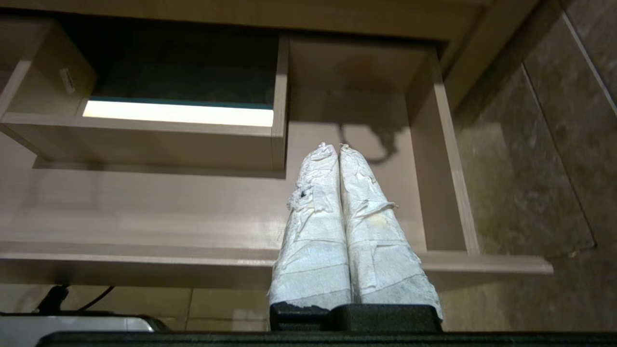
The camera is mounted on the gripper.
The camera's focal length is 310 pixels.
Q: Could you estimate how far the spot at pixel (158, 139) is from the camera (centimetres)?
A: 45.0
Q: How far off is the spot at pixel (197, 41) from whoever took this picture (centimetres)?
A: 70.0
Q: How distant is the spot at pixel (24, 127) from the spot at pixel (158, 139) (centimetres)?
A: 18.1
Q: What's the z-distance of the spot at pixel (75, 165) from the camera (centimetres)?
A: 51.7
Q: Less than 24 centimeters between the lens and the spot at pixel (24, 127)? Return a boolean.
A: false
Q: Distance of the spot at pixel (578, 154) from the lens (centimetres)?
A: 37.5
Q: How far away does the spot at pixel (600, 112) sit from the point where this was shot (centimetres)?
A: 35.0
